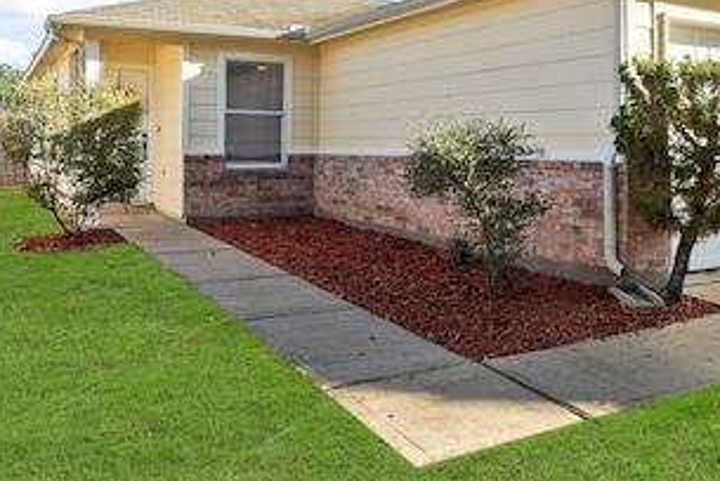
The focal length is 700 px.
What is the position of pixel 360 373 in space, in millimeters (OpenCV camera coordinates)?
(21, 810, 4468)

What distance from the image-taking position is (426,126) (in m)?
6.68

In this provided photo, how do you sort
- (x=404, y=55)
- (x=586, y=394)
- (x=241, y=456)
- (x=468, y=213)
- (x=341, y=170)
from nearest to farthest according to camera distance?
(x=241, y=456) < (x=586, y=394) < (x=468, y=213) < (x=404, y=55) < (x=341, y=170)

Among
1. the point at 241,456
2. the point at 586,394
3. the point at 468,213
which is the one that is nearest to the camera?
the point at 241,456

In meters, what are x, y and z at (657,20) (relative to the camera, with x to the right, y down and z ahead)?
(2.73, -2.02, 5.99)

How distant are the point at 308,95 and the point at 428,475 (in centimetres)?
912

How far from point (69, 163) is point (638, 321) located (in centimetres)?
694

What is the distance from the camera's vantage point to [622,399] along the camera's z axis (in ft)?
12.8

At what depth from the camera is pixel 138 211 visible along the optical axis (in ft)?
40.5

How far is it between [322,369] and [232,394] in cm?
65

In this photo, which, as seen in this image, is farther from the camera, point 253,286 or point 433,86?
point 433,86

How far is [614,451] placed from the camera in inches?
128

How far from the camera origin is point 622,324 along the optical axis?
530 cm

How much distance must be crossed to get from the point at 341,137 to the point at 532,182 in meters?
4.53

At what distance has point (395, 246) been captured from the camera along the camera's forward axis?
886cm

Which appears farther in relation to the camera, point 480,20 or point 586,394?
point 480,20

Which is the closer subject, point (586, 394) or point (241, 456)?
point (241, 456)

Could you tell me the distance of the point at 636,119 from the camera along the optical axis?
555 centimetres

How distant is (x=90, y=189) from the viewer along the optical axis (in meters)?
9.14

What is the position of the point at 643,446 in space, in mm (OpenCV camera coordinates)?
(1340, 959, 3279)

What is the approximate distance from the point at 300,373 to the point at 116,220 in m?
7.58

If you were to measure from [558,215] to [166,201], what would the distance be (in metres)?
7.22

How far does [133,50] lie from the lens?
12.4 meters
